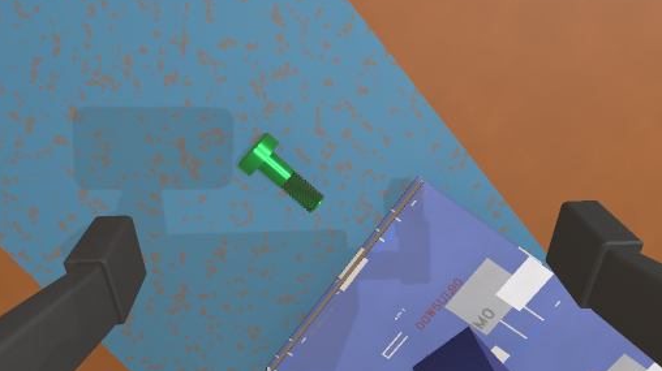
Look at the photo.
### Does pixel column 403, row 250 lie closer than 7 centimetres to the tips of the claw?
No

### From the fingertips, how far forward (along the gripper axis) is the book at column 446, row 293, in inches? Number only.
2.9

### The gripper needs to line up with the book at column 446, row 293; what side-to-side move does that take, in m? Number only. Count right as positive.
0.063

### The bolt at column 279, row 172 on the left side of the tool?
Yes

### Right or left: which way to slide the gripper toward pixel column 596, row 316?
right

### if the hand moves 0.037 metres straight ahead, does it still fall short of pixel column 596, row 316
Yes

